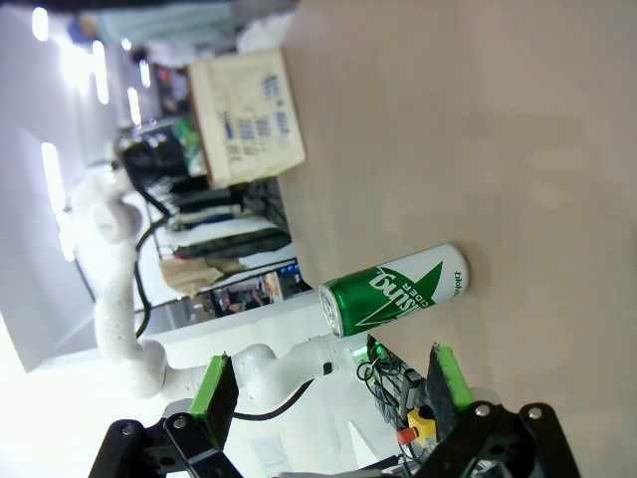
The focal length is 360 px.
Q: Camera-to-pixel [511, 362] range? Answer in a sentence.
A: I'd estimate 284 mm.
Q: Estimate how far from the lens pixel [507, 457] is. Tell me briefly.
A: 86 mm or so.
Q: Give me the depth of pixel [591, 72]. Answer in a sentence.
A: That's 146 mm.
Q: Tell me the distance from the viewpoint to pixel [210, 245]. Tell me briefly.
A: 1735 mm from the camera.
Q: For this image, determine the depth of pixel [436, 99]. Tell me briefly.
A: Estimated at 296 mm.
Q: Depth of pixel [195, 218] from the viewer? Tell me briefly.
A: Roughly 1789 mm.
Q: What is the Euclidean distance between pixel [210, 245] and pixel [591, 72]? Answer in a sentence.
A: They're about 1731 mm apart.
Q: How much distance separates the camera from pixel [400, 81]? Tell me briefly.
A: Depth: 340 mm.
